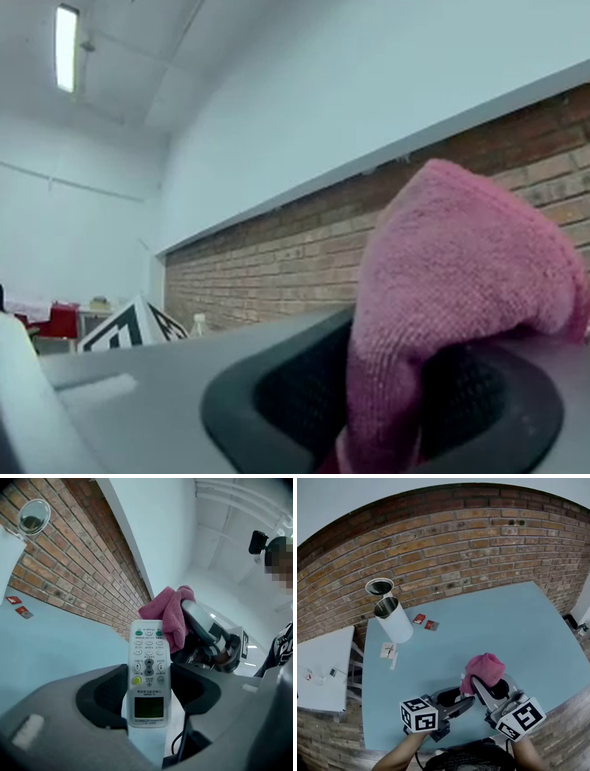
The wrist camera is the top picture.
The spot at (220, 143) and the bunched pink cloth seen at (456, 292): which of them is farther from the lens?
The spot at (220, 143)

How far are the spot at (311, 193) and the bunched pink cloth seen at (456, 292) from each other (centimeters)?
Roughly 114.2 cm

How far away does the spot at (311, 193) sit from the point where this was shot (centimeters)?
Roughly 119.6 cm

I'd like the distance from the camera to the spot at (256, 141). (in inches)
Roughly 56.1 in

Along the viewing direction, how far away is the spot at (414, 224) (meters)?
Roughly 0.088 m

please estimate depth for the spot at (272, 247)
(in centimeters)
Roughly 143.8 cm

